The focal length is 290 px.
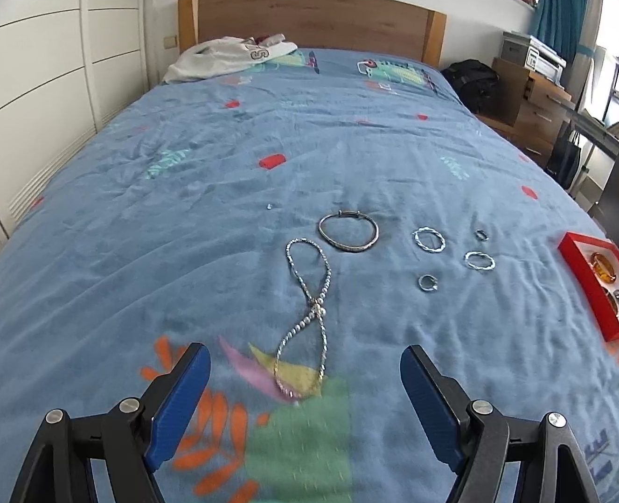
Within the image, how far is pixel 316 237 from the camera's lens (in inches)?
12.39

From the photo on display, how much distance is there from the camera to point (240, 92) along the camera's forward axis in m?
0.768

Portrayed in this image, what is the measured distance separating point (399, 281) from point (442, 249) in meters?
0.083

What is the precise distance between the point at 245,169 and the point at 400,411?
14.58 inches

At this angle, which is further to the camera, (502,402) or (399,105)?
(399,105)

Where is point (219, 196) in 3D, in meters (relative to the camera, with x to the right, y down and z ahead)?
(-0.117, -0.072, 0.357)

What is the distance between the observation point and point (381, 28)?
1.249 meters

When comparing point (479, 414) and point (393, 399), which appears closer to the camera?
point (479, 414)

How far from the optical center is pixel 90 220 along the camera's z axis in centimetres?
32.2

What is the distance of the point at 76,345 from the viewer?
0.196m

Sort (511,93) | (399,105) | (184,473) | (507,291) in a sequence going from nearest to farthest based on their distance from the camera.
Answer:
(184,473) → (507,291) → (399,105) → (511,93)

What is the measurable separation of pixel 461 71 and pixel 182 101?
5.100 feet

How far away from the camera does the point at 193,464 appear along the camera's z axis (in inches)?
5.87

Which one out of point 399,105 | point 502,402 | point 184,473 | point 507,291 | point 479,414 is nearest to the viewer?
point 479,414

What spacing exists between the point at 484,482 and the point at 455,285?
26.5 cm

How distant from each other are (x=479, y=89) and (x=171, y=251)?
1.780m

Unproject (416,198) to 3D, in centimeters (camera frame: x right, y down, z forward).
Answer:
(15.2, -7.8, 38.7)

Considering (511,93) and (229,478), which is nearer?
(229,478)

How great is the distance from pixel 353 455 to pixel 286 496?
0.057 meters

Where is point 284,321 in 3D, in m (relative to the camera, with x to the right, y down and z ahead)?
(-0.021, 0.060, 0.239)

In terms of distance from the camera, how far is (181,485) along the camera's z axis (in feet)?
0.448

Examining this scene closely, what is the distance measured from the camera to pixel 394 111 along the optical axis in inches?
28.36

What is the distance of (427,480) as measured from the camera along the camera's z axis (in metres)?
0.148
